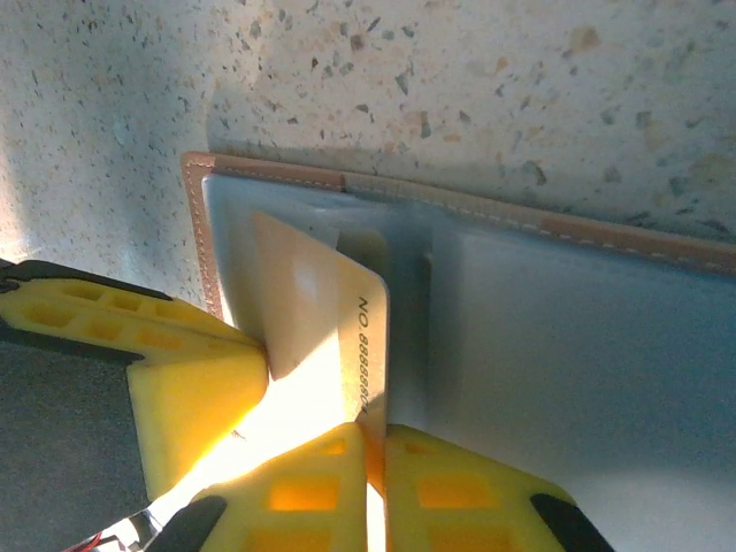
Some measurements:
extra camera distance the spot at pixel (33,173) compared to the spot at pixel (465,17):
6.1 inches
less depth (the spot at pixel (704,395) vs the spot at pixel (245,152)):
the spot at pixel (704,395)
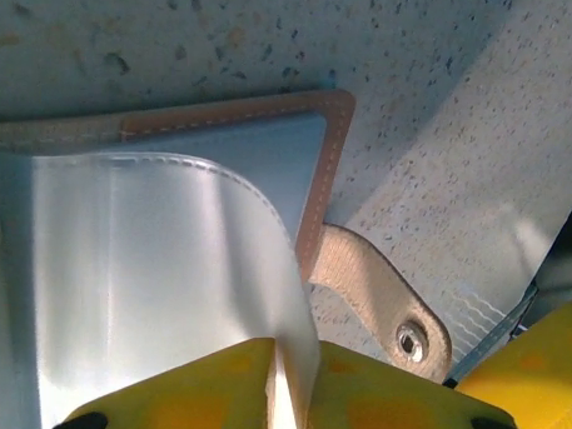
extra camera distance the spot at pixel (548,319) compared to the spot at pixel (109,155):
1.2 inches
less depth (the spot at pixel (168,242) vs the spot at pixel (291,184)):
the spot at pixel (168,242)
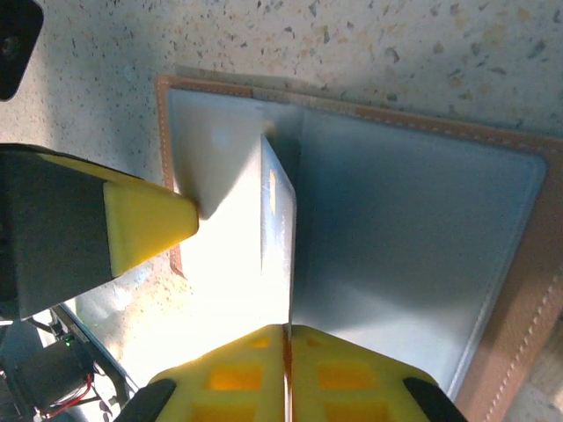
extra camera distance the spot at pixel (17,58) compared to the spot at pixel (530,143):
2.8 inches
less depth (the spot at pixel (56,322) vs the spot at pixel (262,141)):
the spot at pixel (262,141)
